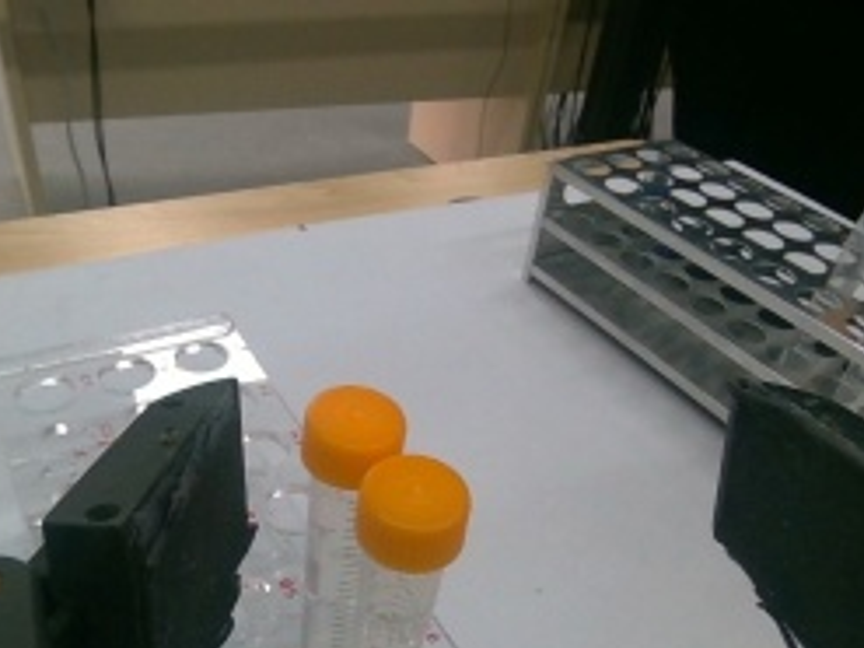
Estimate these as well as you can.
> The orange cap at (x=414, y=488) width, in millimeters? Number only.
19
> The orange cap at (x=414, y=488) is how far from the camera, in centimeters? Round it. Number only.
14
